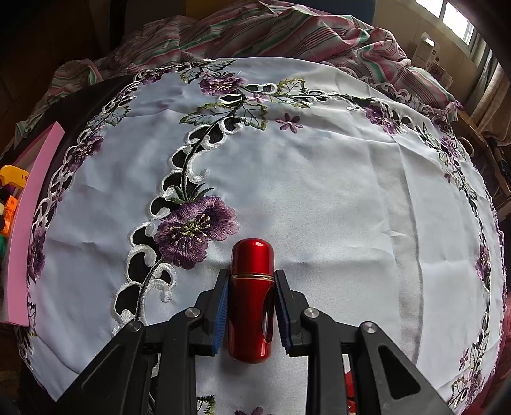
the depth move for the red capsule to reach the embroidered white cloth at (373, 208), relative to the camera, is farther
In this photo, the way the embroidered white cloth at (373, 208) must go, left or right, to reach the glossy red ball cap at (252, 255) is left.
In this photo, the way the red capsule must go, left or right, to reach the embroidered white cloth at (373, 208) is right.
Sliding the red capsule over to the embroidered white cloth at (373, 208) would move it in the image in this vertical direction: up.
